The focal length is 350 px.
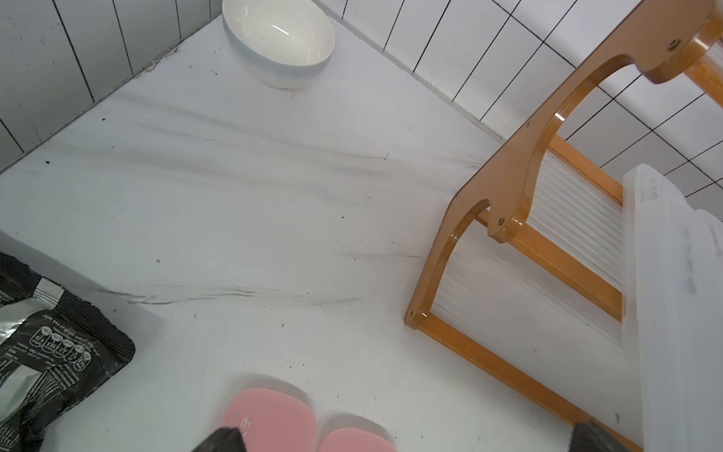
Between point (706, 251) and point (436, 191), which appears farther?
point (436, 191)

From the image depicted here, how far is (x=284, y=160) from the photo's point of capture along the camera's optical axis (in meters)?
0.406

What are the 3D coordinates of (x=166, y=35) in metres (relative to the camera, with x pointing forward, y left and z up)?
(0.458, 0.233, 0.216)

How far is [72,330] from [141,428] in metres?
0.082

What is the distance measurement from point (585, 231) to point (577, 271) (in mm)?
49

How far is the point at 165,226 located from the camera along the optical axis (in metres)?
0.335

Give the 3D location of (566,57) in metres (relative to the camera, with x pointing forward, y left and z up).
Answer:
(0.465, -0.286, 0.219)

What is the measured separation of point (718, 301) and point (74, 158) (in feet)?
1.963

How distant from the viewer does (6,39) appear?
317mm

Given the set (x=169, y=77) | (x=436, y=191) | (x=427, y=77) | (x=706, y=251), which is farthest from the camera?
(x=427, y=77)

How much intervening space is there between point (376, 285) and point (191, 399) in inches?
7.50

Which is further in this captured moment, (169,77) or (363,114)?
(363,114)

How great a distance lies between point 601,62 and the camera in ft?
0.814

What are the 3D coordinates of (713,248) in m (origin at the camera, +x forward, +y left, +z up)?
(0.319, -0.360, -0.021)

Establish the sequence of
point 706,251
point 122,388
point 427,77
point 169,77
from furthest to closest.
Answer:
point 427,77 > point 169,77 > point 706,251 > point 122,388

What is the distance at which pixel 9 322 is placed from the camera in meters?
0.249

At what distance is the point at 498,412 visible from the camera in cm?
36.1

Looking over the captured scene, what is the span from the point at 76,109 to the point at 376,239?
1.086 feet

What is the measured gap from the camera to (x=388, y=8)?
0.523 metres

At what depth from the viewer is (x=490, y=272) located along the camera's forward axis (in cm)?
42.9

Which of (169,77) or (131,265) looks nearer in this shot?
(131,265)

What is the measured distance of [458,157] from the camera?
0.505 metres

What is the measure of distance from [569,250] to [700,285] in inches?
5.46
